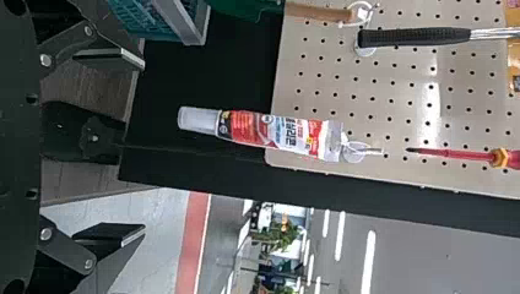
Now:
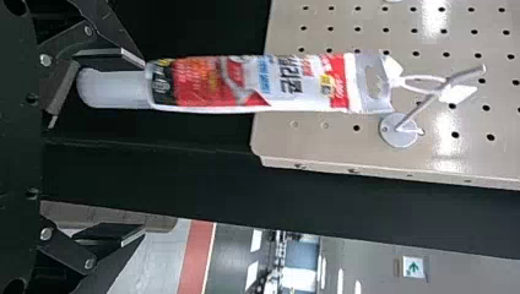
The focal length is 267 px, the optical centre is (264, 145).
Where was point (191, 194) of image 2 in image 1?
[225, 180]
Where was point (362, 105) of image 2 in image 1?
[324, 156]
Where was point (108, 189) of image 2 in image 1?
[171, 176]
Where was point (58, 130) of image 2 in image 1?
[127, 138]
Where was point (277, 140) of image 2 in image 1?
[279, 154]
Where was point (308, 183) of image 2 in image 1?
[296, 175]
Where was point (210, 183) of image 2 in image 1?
[236, 174]
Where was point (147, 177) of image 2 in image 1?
[195, 169]
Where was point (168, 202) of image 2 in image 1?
[210, 185]
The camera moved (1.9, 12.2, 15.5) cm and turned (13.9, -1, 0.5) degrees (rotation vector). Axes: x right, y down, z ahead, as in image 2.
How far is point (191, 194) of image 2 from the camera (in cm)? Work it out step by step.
Same point in image 1: (225, 180)
Lens distortion: small
Without the rotation = (225, 180) rotated by (-13.9, 1, -0.5) degrees = (228, 250)
Disparity in y = 250 - 194 = 56 px
Pixels from centre = 250 - 145 = 105 px
Depth = (focal length * move down - pixels from centre * move ahead) / disparity = (267 * 12.2 - 105 * 15.5) / 56 = (3257.4 - 1627.5) / 56 = 1629.9 / 56 = 29.1 cm
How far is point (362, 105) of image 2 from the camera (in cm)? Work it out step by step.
Same point in image 1: (324, 156)
Lens distortion: small
Without the rotation = (324, 156) rotated by (-13.9, 1, -0.5) degrees = (332, 222)
Disparity in y = 222 - 105 = 117 px
Pixels from centre = 222 - 145 = 77 px
Depth = (focal length * move down - pixels from centre * move ahead) / disparity = (267 * 12.2 - 77 * 15.5) / 117 = (3257.4 - 1193.5) / 117 = 2063.9 / 117 = 17.6 cm
